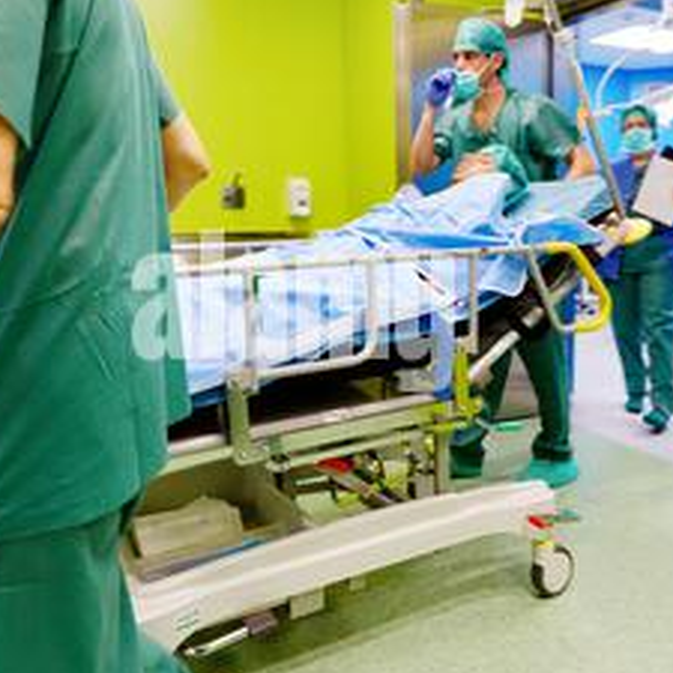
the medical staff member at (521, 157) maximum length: 1.65 m.
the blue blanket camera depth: 1.96 m.
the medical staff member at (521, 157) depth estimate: 2.88 m.
